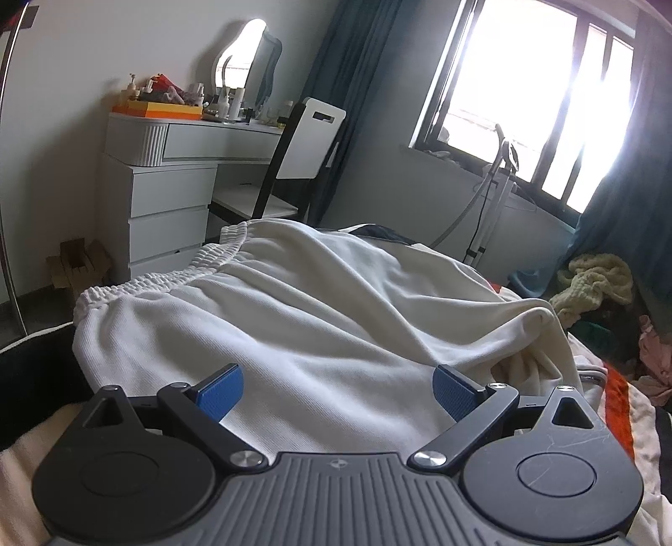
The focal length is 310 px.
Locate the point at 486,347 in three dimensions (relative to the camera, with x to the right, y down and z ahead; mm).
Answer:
(177, 67, 349)

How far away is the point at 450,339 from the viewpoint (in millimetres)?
403

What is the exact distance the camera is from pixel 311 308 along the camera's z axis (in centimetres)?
34.1

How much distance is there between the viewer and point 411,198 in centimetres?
182.1

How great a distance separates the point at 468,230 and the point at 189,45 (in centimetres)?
176.9

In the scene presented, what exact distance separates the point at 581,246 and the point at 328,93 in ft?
5.838

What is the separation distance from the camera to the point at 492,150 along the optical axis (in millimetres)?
1634

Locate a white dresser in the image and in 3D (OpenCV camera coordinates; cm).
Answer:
(168, 185), at (-60.4, -37.8, 95.4)

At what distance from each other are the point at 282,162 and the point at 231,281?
101.1cm

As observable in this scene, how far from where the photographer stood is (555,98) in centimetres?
130.3

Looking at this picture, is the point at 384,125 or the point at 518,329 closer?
the point at 518,329

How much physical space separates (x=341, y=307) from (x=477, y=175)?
1623 mm

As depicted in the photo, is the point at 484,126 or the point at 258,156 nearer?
the point at 258,156

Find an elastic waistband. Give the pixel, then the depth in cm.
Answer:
(187,278), 30.7 cm

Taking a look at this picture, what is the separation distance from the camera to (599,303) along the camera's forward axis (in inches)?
41.55

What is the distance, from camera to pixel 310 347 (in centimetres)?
29.8

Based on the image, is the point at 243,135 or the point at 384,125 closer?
the point at 243,135

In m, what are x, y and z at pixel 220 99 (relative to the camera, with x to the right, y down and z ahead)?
(-0.585, -0.945, 1.260)

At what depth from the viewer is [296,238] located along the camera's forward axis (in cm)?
42.6
